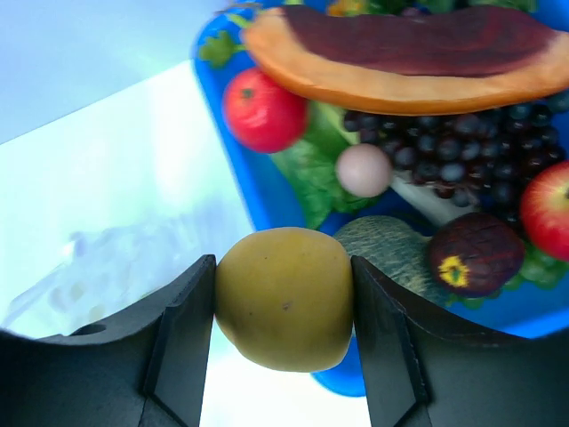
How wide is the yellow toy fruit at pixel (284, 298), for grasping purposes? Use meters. 0.037m.
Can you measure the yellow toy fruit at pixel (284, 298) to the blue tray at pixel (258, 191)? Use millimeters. 225mm.
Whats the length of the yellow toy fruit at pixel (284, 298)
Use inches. 2.0in.
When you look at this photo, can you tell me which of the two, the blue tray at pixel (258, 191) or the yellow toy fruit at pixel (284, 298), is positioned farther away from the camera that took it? The blue tray.
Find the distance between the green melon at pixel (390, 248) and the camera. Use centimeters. 28.7cm.
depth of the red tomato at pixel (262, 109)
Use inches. 11.8in.
